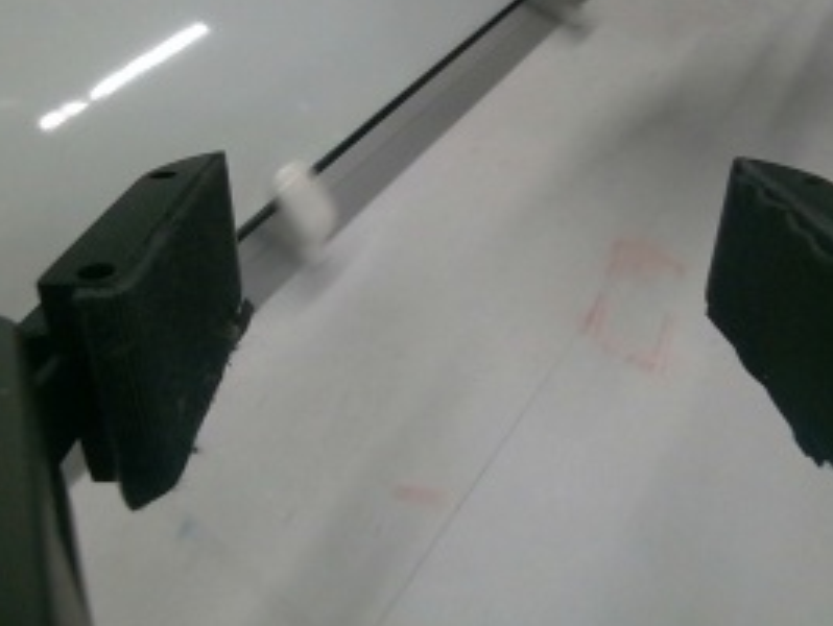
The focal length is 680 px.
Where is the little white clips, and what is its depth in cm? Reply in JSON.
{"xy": [308, 201], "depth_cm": 18.9}
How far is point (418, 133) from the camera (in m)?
0.250
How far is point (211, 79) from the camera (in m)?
0.172
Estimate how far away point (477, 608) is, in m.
0.163
